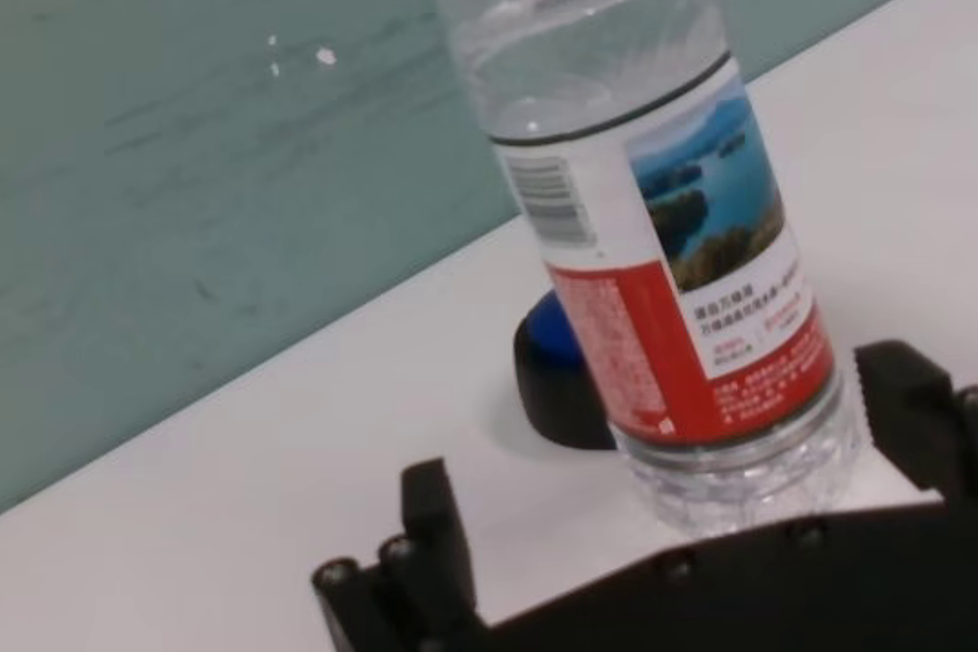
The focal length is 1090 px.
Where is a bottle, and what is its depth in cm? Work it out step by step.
Pixel: (600, 71)
Edge pixels: (510, 181), (748, 100)
Size in pixels = √((748 − 510)² + (181 − 100)²) = 251 px
Real size ≈ 6.0 cm
Depth = focal length × real size / size in pixels = 1090 × 6.0 / 251 = 26.1 cm
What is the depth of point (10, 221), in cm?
49.3
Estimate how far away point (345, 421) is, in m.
0.46
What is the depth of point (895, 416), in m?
0.19
